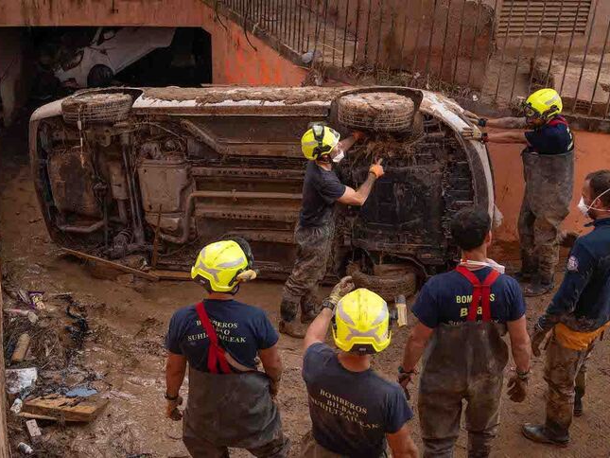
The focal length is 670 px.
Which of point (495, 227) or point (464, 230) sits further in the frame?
point (495, 227)

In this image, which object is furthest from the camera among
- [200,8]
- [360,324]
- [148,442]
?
[200,8]

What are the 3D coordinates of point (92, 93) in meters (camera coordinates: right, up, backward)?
(-2.11, 1.34, -6.66)

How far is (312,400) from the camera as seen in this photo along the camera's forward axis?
312cm

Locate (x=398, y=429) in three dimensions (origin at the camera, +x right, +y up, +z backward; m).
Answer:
(0.41, -0.88, -2.94)

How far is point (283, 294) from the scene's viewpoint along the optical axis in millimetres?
5985

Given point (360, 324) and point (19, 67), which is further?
point (19, 67)

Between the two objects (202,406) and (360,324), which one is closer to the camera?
(360,324)

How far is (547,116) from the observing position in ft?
18.8

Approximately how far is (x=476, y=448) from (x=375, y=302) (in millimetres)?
1577

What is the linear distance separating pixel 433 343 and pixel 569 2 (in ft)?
23.6

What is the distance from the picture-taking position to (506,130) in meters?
6.18

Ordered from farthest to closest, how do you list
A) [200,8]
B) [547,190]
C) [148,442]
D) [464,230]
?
[200,8]
[547,190]
[148,442]
[464,230]

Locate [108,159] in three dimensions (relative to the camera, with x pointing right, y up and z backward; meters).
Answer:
(-1.96, 0.69, -6.71)

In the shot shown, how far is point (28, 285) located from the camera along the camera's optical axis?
6.80 m

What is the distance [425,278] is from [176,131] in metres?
2.77

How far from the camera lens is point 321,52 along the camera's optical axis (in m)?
8.45

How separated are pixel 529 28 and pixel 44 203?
264 inches

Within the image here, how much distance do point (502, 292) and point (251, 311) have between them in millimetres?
1312

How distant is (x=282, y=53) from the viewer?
8804mm

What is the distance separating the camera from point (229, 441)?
11.9ft

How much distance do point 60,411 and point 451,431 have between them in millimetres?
2679

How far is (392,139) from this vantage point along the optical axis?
228 inches
